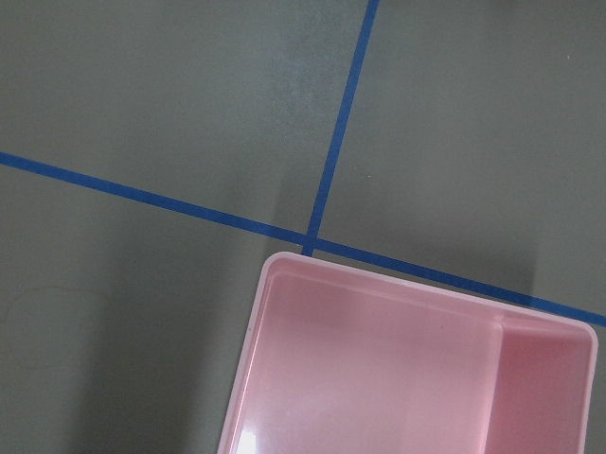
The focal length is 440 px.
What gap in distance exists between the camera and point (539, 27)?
449mm

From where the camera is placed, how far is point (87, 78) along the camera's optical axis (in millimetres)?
394

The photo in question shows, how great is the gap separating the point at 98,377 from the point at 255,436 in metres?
0.140

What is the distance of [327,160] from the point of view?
0.408 metres

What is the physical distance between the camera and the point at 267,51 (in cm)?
41.5

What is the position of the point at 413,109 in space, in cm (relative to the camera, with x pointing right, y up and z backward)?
(10.6, 11.3, -42.3)

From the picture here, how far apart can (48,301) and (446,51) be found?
17.05 inches

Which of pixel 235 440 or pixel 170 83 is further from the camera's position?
pixel 170 83

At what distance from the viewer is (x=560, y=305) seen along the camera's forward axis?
416 mm

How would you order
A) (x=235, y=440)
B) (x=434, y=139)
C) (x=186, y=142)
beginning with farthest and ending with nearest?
1. (x=434, y=139)
2. (x=186, y=142)
3. (x=235, y=440)

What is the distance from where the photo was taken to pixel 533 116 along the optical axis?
0.436m

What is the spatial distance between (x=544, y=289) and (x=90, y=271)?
1.359ft

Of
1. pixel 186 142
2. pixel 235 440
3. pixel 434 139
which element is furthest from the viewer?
pixel 434 139

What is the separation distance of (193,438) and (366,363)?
159mm

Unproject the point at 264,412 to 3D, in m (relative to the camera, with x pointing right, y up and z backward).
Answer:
(-0.033, -0.159, -0.371)

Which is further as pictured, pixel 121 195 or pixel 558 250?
pixel 558 250

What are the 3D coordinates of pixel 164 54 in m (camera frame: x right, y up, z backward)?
(-0.129, 0.158, -0.404)

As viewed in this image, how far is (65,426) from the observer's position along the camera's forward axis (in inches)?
14.09

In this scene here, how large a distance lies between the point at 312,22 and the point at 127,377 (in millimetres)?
365

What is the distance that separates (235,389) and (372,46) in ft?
1.097

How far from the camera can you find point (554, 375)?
0.338 meters

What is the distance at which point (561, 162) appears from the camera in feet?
1.422

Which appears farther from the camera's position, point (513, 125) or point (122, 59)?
point (513, 125)
